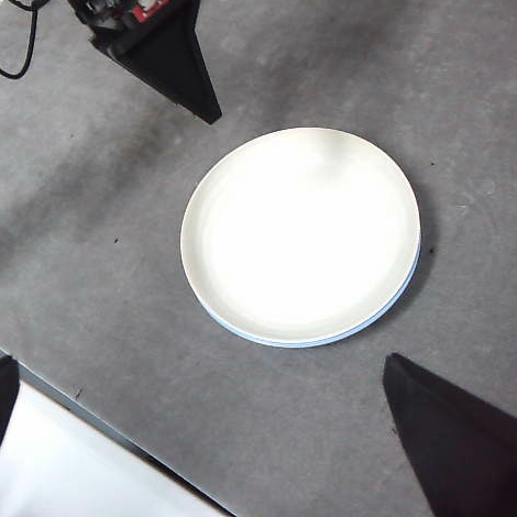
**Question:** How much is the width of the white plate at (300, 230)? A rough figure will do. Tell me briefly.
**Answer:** I'd say 21 centimeters.

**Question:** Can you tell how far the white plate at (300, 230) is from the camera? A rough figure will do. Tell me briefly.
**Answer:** Looks like 45 centimeters.

